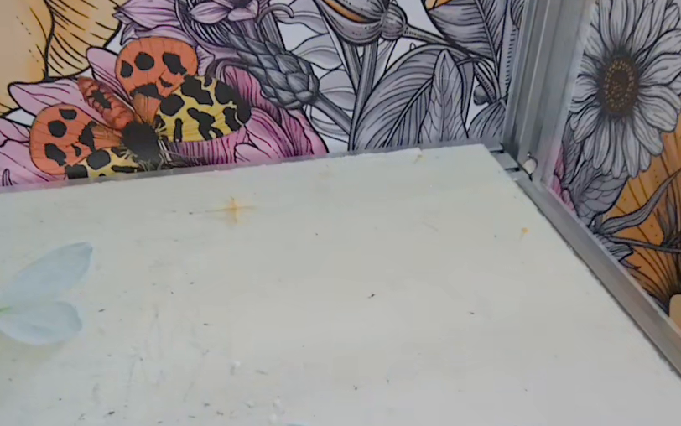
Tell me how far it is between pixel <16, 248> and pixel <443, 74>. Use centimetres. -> About 32.4 cm
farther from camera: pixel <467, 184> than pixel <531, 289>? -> Yes
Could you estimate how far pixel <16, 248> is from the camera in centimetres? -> About 34.7 cm
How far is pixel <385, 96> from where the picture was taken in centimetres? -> About 47.8 cm
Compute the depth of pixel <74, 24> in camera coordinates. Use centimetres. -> About 40.9 cm
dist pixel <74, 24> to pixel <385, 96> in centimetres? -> About 21.7 cm
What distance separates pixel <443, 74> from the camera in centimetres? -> About 48.0 cm
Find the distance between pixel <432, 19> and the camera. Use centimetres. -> About 45.9 cm
